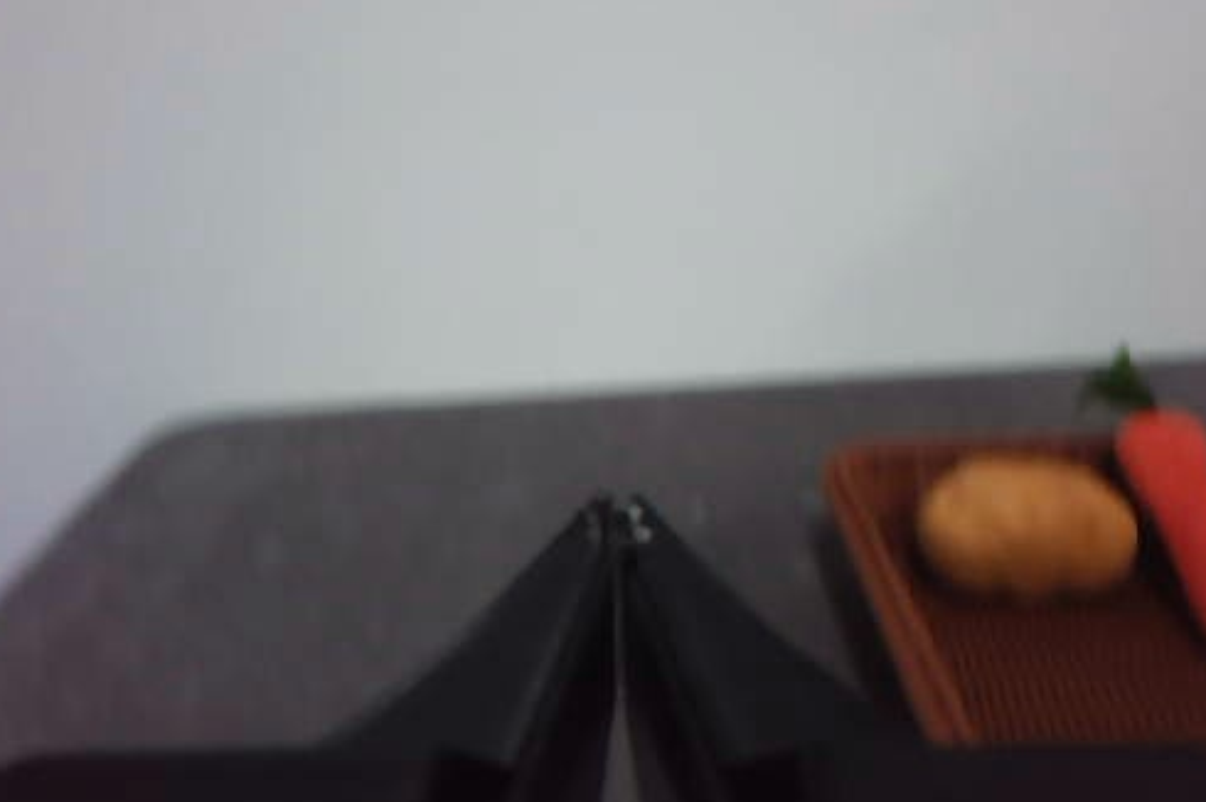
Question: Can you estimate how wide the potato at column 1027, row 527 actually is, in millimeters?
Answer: 65

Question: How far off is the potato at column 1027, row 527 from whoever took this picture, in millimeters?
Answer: 488

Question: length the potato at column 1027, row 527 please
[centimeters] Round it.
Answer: 9

